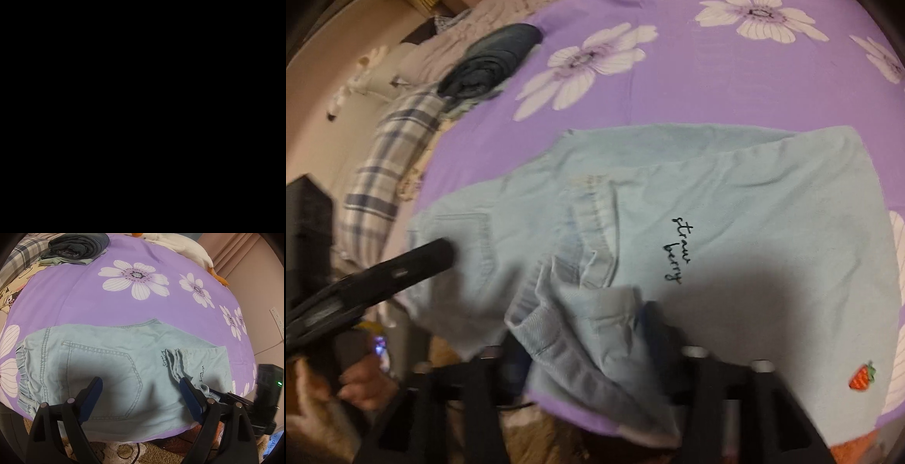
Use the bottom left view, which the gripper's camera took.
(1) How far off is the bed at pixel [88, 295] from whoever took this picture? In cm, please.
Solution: The bed at pixel [88, 295] sits about 20.2 cm away.
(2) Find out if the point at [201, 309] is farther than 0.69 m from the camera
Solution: No.
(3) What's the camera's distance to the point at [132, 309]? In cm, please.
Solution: It's about 22.9 cm away.
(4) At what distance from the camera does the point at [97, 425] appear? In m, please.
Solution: The camera is 0.108 m from the point at [97, 425].
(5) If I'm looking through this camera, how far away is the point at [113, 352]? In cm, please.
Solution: 15.4 cm.
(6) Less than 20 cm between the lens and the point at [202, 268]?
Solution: No.
